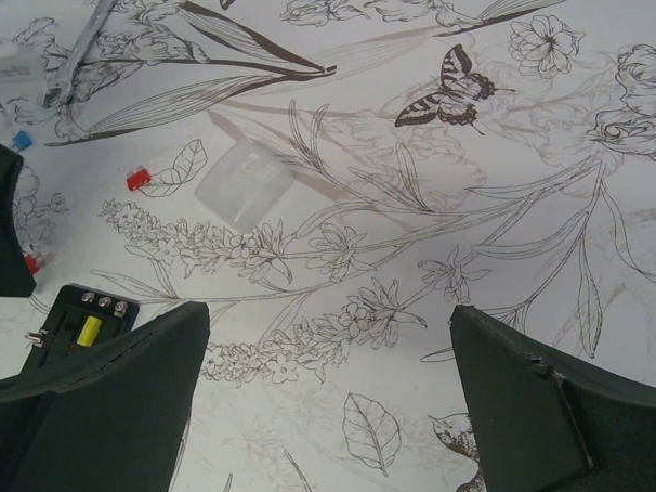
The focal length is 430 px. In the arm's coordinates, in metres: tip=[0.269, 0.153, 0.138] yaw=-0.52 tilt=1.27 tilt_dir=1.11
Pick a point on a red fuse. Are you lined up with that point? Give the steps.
Red fuse: pixel (139, 178)
Where the gripper would land if it went straight down: (365, 369)
Gap right in the picture ≈ -0.185 m
Gap up in the picture ≈ 0.160 m
Picture right, in the arm's axes = (cos(yaw), sin(yaw)) = (cos(-0.52), sin(-0.52)) = (0.868, -0.497)
Picture up, in the arm's axes = (-sin(yaw), cos(yaw)) = (0.497, 0.868)
Move = gap right * picture right + gap up * picture up = -0.185 * (0.868, -0.497) + 0.160 * (0.497, 0.868) = (-0.081, 0.231) m
Goal = tip + move = (0.269, 0.153) + (-0.081, 0.231) = (0.188, 0.384) m
Length of the move = sqrt((-0.081)^2 + 0.231^2) = 0.245 m
Lined up (within 0.02 m)? 0.245 >= 0.02, so no
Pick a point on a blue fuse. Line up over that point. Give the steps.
Blue fuse: pixel (23, 141)
Where the gripper would land if it went straight down: (365, 369)
Gap right in the picture ≈ -0.314 m
Gap up in the picture ≈ 0.214 m
Picture right, in the arm's axes = (cos(yaw), sin(yaw)) = (cos(-0.52), sin(-0.52)) = (0.868, -0.497)
Picture up, in the arm's axes = (-sin(yaw), cos(yaw)) = (0.497, 0.868)
Move = gap right * picture right + gap up * picture up = -0.314 * (0.868, -0.497) + 0.214 * (0.497, 0.868) = (-0.166, 0.342) m
Goal = tip + move = (0.269, 0.153) + (-0.166, 0.342) = (0.103, 0.495) m
Length of the move = sqrt((-0.166)^2 + 0.342^2) = 0.380 m
Lined up before moving (within 0.02 m)? 0.380 >= 0.02, so no
